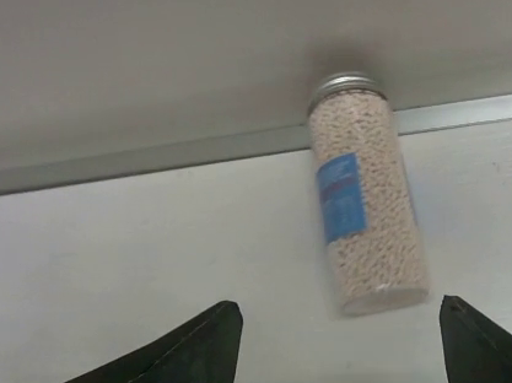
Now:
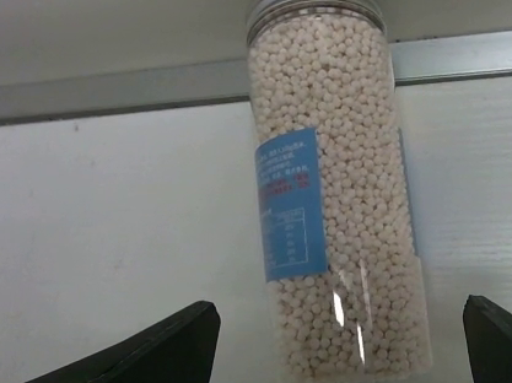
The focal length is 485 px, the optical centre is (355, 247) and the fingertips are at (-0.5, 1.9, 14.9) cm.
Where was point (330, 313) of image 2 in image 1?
[369, 254]
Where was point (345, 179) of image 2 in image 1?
[373, 181]
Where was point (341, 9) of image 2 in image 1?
[364, 90]
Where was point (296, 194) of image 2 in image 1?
[346, 189]
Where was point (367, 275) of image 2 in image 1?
[389, 232]
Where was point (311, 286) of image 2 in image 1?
[357, 241]
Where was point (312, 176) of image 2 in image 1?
[354, 179]
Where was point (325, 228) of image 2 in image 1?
[363, 208]
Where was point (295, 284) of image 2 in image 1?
[346, 240]
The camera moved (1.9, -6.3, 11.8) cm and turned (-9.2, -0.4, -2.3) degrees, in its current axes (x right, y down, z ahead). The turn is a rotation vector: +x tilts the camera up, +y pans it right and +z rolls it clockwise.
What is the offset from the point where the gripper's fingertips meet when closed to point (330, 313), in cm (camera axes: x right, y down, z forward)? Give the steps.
Match in image 1: (369, 254)
Lens distortion: small
With the camera's turn undone = (369, 254) rotated by (9.2, 0.4, 2.3) degrees = (374, 176)
Parallax in y = 176 - 313 = -137 px
Pixels from centre = 176 - 247 = -71 px
Depth = (focal length * move down - pixels from centre * move ahead) / parallax = (485 * (-6.3) - (-71) * 11.8) / (-137) = (-3055.5 - (-837.8)) / (-137) = -2217.7 / (-137) = 16.2 cm
Right of the camera = (x - centre x) * depth / focal length = (330 - 355) * 16.2 / 485 = -0.8 cm
Down from the camera = (y - centre y) * depth / focal length = (313 - 247) * 16.2 / 485 = 2.2 cm
From the fingertips = (right, down, depth) - fingertips = (-0.8, 2.2, 16.2) - (-0.5, 1.9, 14.9) = (-0.3, 0.3, 1.3) cm
Would the fingertips close on that exact spot? maybe
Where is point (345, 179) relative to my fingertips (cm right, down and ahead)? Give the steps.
Match in image 1: (373, 181)
Lens distortion: small
With the camera's turn undone = (373, 181) rotated by (9.2, 0.4, 2.3) degrees = (381, 100)
Parallax in y = 100 - 179 = -79 px
Pixels from centre = 100 - 247 = -147 px
Depth = (focal length * move down - pixels from centre * move ahead) / parallax = (485 * (-6.3) - (-147) * 11.8) / (-79) = (-3055.5 - (-1734.6)) / (-79) = -1320.9 / (-79) = 16.7 cm
Right of the camera = (x - centre x) * depth / focal length = (345 - 355) * 16.7 / 485 = -0.3 cm
Down from the camera = (y - centre y) * depth / focal length = (179 - 247) * 16.7 / 485 = -2.3 cm
From the fingertips = (right, down, depth) - fingertips = (-0.3, -2.3, 16.7) - (-0.5, 1.9, 14.9) = (0.2, -4.2, 1.8) cm
Would the fingertips close on that exact spot? no
